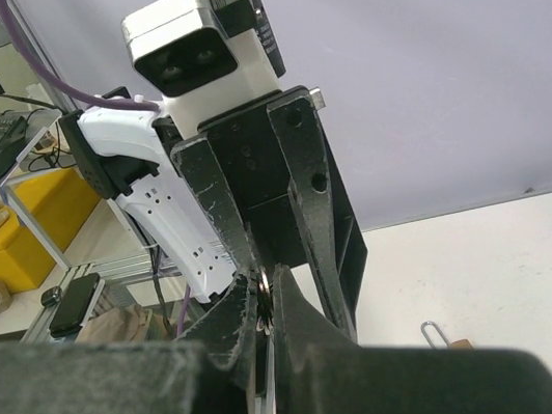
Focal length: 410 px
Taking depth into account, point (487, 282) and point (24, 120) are 87 cm apart.
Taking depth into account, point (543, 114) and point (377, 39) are 35 cm apart.
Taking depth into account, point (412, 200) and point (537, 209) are 23 cm apart.
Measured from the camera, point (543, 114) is 76 cm away.
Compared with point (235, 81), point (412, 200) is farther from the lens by 67 cm.
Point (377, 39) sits 70 cm from the camera.
